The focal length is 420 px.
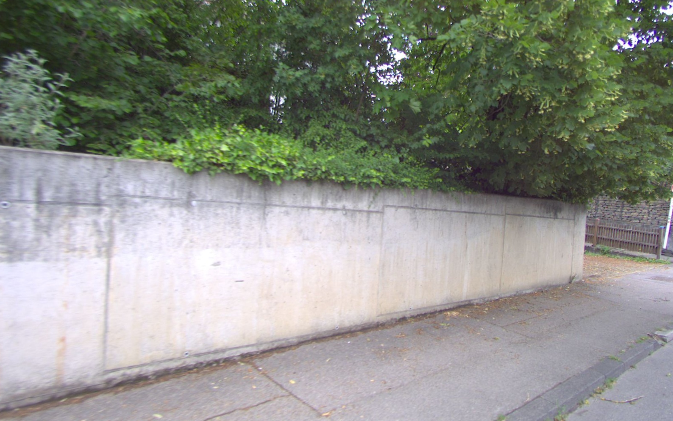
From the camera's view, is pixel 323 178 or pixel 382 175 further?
pixel 382 175

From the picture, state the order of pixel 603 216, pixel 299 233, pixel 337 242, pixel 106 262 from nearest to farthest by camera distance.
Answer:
pixel 106 262 < pixel 299 233 < pixel 337 242 < pixel 603 216

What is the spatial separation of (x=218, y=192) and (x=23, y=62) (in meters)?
1.46

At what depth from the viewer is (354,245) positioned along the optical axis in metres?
4.44

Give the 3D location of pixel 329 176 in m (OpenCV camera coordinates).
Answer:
(-0.07, -0.32, 4.17)

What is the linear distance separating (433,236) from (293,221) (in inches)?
83.6

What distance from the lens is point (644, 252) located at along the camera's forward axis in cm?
1419

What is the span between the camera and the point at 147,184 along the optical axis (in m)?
3.12

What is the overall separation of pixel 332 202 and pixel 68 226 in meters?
2.23

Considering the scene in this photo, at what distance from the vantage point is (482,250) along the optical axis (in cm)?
600

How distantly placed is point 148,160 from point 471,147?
12.6 ft

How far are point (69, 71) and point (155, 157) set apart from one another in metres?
0.82

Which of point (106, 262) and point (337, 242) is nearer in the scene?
point (106, 262)

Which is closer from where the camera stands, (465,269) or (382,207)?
(382,207)

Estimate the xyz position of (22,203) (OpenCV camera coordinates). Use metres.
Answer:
(-1.94, -0.04, 2.66)

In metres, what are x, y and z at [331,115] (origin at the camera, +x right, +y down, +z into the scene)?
(-0.06, -1.12, 5.22)

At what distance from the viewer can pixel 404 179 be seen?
476 cm

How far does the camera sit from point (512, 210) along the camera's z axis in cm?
649

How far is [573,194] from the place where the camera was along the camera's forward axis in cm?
795

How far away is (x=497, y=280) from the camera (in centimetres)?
630

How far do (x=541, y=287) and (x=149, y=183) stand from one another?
6.58 m

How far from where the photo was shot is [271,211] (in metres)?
3.80

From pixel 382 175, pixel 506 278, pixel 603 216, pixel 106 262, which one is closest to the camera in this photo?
pixel 106 262
